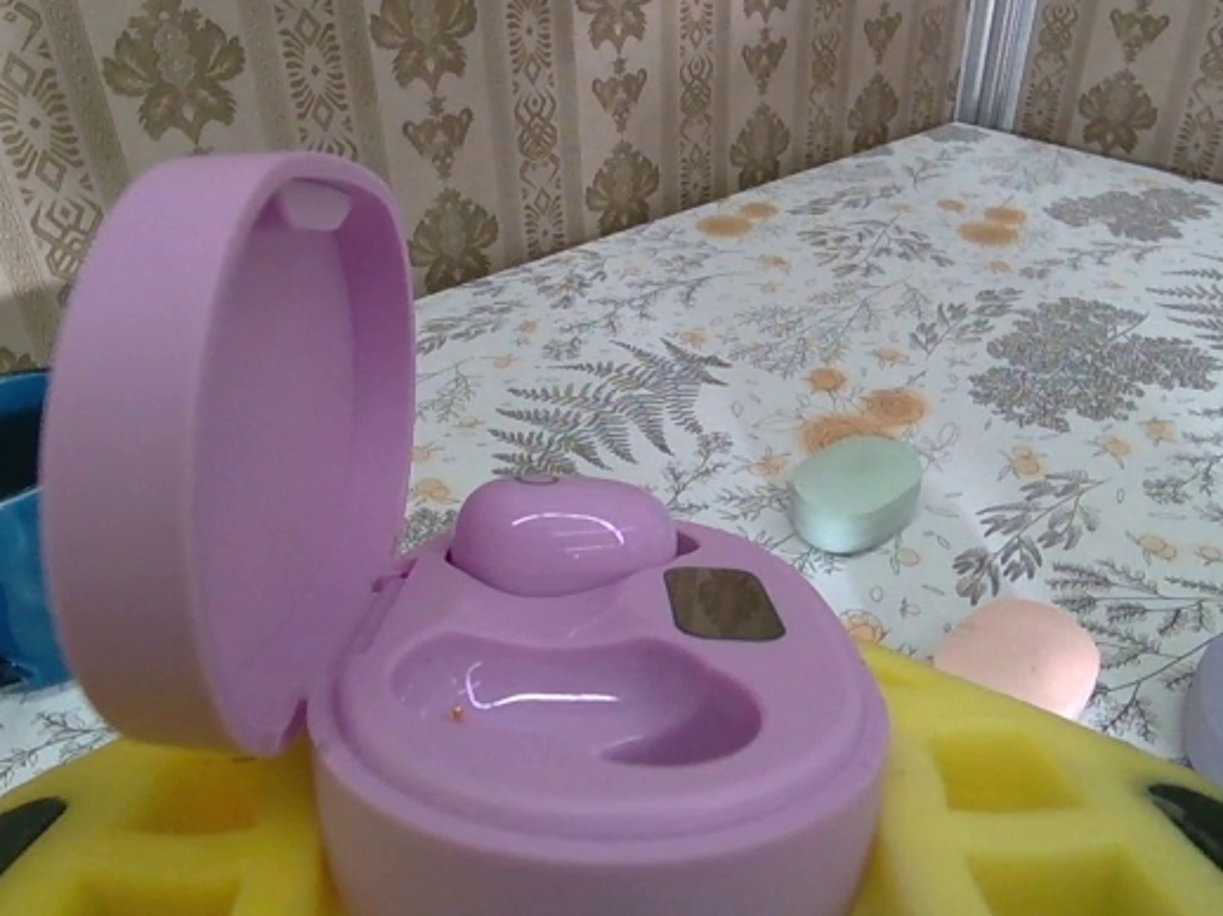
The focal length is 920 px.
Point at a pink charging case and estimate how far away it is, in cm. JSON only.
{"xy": [650, 742], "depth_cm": 6.3}
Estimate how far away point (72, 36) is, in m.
0.43
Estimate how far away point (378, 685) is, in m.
0.06
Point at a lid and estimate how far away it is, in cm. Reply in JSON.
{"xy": [166, 570], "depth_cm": 4.5}
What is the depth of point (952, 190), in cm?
71.0
